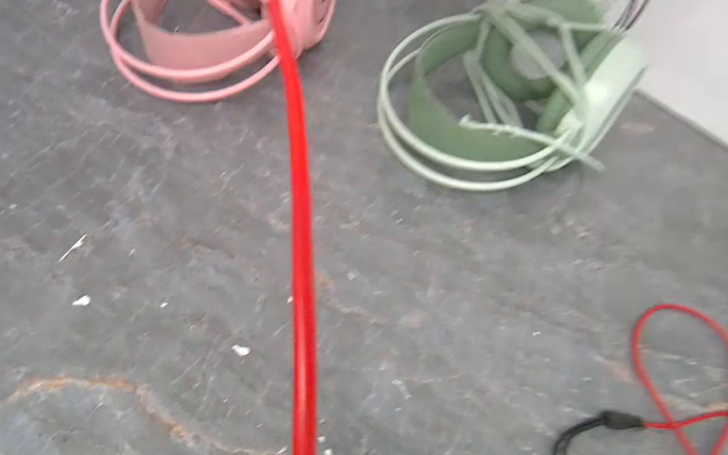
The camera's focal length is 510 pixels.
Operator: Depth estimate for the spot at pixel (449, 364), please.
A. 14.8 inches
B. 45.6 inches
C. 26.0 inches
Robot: A
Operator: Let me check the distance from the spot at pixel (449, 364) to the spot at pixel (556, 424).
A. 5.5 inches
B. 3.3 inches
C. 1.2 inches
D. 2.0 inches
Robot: B
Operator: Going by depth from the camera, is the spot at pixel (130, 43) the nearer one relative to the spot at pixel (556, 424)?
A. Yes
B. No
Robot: B
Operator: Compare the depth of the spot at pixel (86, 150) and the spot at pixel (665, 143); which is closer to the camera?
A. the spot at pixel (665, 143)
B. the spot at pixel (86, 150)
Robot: B
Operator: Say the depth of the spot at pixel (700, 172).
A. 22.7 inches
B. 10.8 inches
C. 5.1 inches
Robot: A
